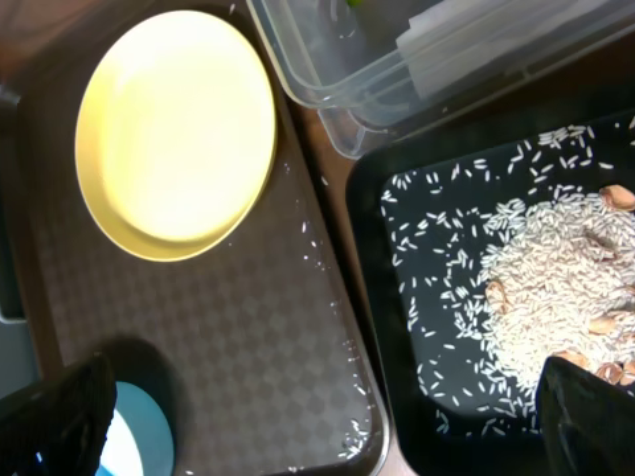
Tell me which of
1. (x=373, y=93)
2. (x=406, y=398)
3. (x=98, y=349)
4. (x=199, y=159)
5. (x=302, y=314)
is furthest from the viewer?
(x=98, y=349)

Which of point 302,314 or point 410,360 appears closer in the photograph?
point 410,360

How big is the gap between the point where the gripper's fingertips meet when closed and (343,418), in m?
0.209

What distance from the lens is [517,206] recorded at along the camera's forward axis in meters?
0.243

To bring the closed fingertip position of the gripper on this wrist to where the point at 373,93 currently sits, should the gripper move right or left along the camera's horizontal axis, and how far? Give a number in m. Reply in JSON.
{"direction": "right", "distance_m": 0.025}

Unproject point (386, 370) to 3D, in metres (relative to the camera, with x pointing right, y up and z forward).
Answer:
(0.042, -0.081, 0.260)

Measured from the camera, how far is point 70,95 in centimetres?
37.9

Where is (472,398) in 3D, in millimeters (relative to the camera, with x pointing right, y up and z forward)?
(92, -95, 253)

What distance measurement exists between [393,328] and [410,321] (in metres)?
0.012

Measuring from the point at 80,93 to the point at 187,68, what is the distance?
118 mm

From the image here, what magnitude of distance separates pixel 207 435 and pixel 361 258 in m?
0.189

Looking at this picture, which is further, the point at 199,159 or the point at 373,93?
the point at 199,159

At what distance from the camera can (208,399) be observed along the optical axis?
327 millimetres

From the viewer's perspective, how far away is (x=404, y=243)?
0.269 m

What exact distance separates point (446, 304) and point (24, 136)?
407 millimetres

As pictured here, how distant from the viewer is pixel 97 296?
0.369m

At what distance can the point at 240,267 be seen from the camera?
1.033ft

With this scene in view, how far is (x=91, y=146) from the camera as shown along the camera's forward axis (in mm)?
352

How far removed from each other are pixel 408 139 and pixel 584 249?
0.376 ft

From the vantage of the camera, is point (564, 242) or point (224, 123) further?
point (224, 123)

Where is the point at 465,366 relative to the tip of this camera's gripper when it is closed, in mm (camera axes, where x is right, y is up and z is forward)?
(88, -42, 160)

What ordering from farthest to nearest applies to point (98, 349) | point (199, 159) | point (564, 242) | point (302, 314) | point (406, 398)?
point (98, 349), point (199, 159), point (302, 314), point (406, 398), point (564, 242)

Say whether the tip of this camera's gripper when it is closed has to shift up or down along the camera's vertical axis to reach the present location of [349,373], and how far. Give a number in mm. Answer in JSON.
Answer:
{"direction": "down", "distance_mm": 55}

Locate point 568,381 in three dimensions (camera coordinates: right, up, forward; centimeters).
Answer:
(5.0, -2.9, 8.5)

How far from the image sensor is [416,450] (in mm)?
254

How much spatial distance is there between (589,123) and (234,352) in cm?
26.9

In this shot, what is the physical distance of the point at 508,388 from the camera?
245mm
